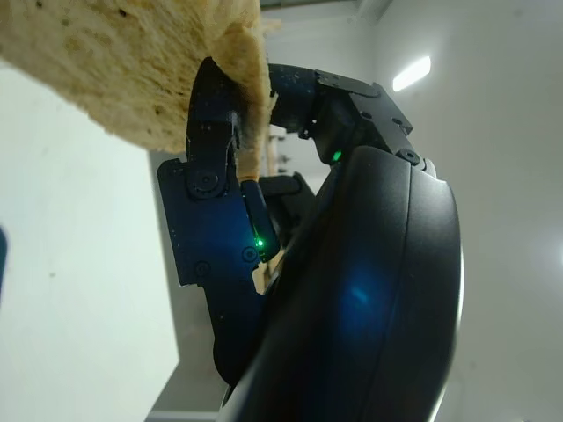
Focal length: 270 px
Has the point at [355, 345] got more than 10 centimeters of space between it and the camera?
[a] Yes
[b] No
[b]
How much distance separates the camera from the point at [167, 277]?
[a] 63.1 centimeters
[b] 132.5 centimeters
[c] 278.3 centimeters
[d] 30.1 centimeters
[a]
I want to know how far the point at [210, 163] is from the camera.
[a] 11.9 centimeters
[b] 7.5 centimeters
[b]
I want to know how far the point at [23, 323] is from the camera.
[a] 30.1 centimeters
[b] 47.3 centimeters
[a]
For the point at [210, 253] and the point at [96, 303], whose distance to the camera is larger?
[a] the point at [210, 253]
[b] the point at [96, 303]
[b]
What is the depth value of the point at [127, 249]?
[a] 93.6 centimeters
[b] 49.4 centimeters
[b]
